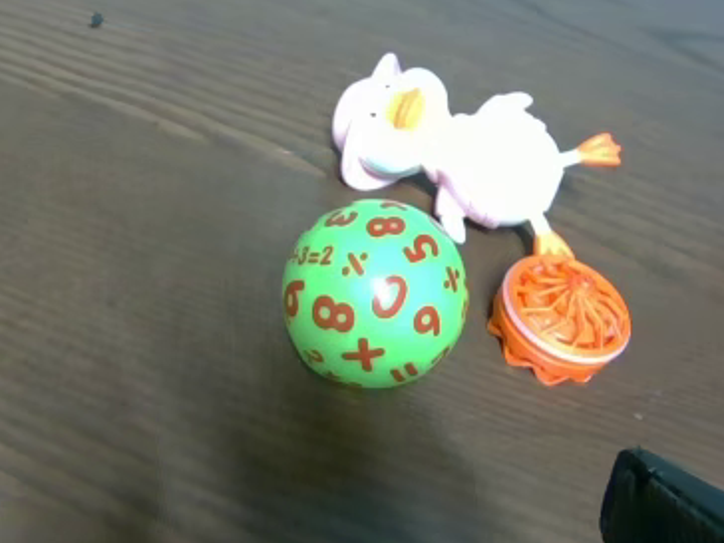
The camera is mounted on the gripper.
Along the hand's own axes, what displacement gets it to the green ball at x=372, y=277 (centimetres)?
right: 2.7 cm / down: 2.2 cm / forward: 10.7 cm

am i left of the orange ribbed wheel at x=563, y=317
yep

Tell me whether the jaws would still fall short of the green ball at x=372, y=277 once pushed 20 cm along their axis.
nope

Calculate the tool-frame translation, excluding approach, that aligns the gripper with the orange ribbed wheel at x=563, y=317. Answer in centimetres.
right: 10.7 cm / down: 5.8 cm

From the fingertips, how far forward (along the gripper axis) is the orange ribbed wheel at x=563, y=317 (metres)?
0.142 m

